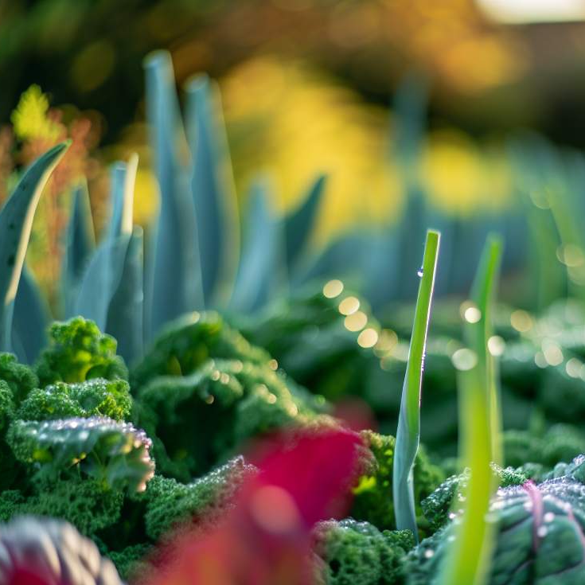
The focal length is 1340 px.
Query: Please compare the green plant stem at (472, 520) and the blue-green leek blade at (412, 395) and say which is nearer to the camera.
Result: The green plant stem is in front.
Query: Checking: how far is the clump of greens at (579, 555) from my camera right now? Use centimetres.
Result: 73.2cm or so.
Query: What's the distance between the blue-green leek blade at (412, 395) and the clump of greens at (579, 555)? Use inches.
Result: approx 5.3in
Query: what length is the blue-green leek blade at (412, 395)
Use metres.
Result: About 0.177m.
